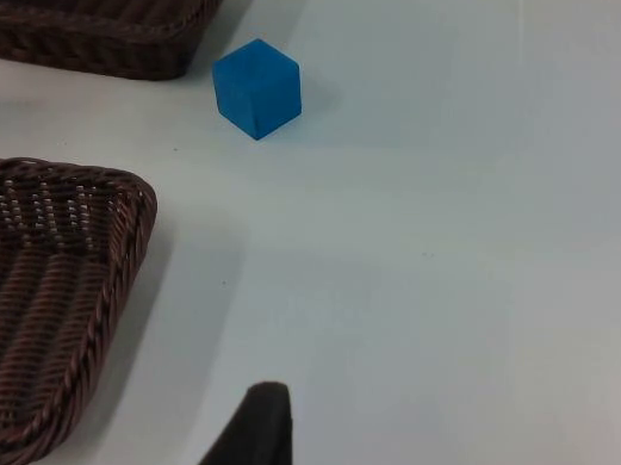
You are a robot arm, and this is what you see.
the blue cube at (255,88) z-depth ... 0.538 meters
pixel (356,345) z-depth ... 0.448 meters
pixel (378,57) z-depth ... 0.641 meters
pixel (244,197) z-depth ... 0.533 meters
